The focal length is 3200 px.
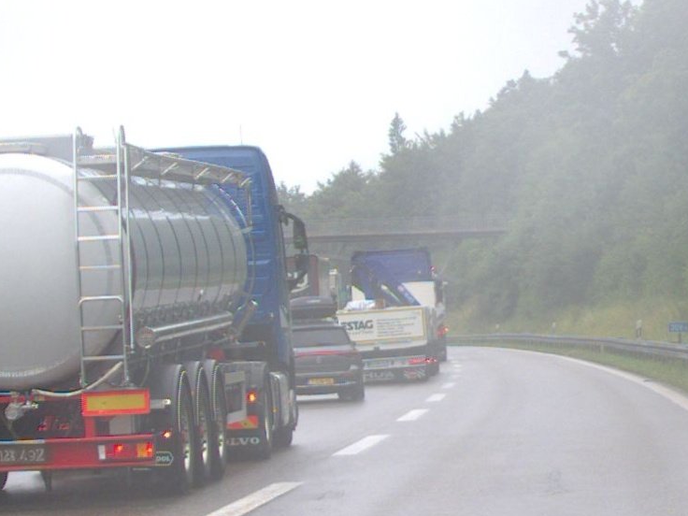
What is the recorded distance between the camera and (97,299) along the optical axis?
2699 centimetres

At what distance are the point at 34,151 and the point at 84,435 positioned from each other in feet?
11.2

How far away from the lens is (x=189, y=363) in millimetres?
30441

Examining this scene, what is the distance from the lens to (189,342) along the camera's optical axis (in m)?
31.4

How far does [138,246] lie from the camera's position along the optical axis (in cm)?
2690

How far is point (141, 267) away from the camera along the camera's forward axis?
26.9 meters

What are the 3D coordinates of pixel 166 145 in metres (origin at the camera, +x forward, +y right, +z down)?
(31.93, -1.76, -1.11)

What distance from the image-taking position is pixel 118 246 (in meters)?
27.1

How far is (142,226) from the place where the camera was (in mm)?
27152

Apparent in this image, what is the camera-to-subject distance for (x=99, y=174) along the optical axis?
27.3 meters

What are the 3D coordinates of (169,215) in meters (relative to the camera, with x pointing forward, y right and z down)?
(28.78, -1.55, -0.38)

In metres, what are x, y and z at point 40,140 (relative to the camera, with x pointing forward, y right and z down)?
(28.06, -2.63, -1.01)

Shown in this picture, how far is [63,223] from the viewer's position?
27044mm
